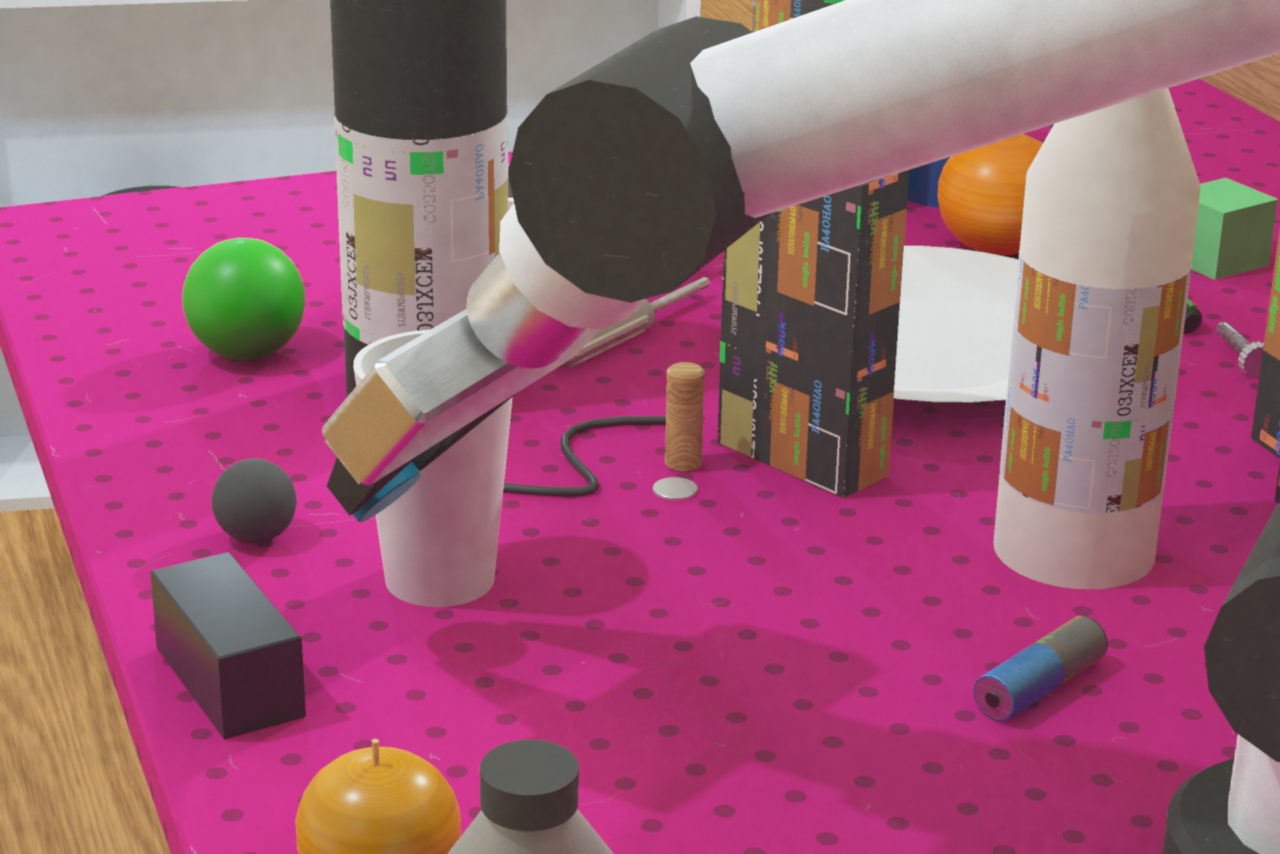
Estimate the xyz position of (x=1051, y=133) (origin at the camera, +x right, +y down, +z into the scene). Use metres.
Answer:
(0.181, -0.129, 1.069)

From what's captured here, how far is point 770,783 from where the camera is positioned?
97.7cm

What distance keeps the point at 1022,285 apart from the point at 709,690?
0.23m

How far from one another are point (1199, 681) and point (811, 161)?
14.50 inches

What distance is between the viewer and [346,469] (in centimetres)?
98.3

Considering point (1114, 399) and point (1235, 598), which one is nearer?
point (1235, 598)

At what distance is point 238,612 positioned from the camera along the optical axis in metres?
1.01

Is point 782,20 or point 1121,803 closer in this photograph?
point 1121,803

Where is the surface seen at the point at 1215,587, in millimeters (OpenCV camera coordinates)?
(267, 74, 1126)

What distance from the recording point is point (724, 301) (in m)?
1.22

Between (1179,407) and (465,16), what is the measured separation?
0.43 meters

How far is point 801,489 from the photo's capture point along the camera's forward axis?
1.21 metres

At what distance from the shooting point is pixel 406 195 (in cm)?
121.6

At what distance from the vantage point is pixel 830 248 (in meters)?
1.16

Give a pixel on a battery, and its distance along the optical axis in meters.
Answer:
[1040, 668], 1.024 meters

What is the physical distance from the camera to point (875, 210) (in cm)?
114.2

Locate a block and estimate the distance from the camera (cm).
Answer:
(1232, 229), 145.6 cm

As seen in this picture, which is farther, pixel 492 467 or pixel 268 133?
pixel 268 133

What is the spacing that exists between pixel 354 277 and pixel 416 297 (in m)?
0.04
